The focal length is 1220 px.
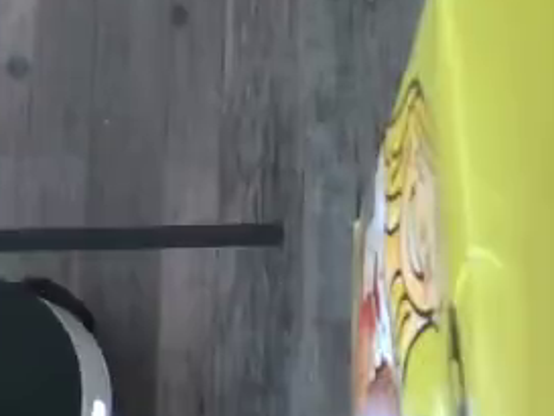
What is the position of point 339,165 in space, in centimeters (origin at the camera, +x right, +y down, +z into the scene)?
(5.4, -3.6, 104.8)

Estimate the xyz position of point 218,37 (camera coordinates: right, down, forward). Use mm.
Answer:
(-52, -151, 1075)

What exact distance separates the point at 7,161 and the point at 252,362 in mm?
272

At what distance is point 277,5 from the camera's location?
1.080 m

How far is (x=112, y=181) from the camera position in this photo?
105.3 centimetres

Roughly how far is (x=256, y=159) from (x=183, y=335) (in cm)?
16.1

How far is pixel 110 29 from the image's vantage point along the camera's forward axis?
1.080 metres

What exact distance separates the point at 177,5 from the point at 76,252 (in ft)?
0.772

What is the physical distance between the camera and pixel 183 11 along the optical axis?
3.548 feet

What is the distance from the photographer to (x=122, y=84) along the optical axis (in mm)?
1070

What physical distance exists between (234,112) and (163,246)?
131mm

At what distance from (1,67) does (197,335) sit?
0.293 m

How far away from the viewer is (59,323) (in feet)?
2.279

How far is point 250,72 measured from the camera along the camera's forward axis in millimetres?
1068

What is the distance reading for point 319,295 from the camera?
1.027m

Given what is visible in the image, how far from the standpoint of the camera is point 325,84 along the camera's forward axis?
41.87 inches

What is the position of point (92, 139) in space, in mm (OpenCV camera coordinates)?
(-159, -60, 1061)
